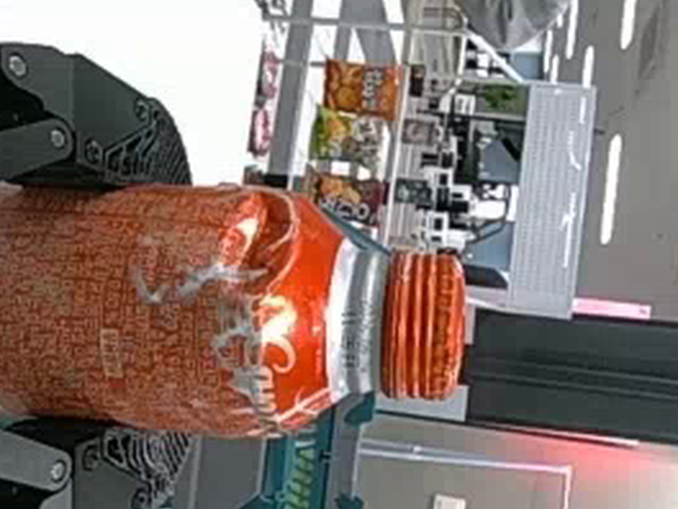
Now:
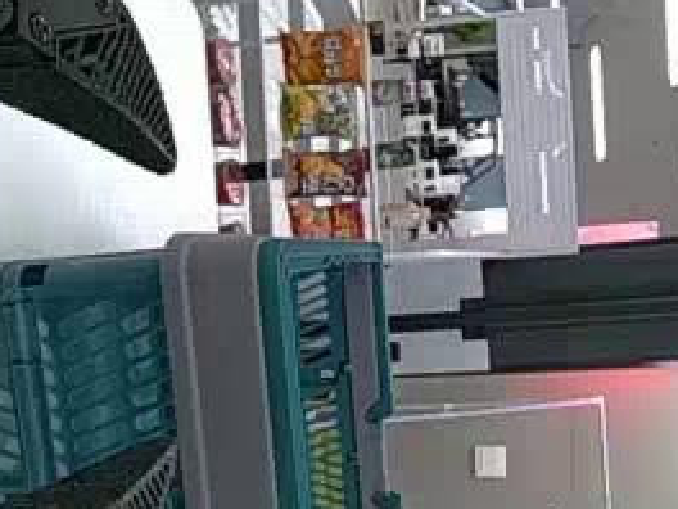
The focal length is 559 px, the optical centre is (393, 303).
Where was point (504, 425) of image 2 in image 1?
[468, 478]
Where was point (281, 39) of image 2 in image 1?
[325, 65]
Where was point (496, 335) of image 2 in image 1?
[479, 384]
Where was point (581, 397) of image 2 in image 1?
[549, 464]
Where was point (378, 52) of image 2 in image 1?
[415, 94]
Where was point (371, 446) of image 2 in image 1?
[345, 446]
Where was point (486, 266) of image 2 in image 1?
[481, 315]
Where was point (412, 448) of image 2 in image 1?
[375, 483]
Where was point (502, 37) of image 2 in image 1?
[533, 103]
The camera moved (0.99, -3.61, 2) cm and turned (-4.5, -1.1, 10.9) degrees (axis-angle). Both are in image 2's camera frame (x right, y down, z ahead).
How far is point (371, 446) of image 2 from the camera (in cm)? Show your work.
Same point in image 1: (345, 446)
Lens distortion: small
Without the rotation = (345, 446) rotated by (4.5, 1.1, -10.9) degrees = (380, 406)
Disparity in y = 406 - 446 = -40 px
Pixels from centre = 406 - 303 = 103 px
Depth = (focal length * move down - pixels from centre * move ahead) / disparity = (559 * (-3.61) - 103 * 2) / (-40) = (-2017.99 - 206) / (-40) = -2223.99 / (-40) = 55.6 cm
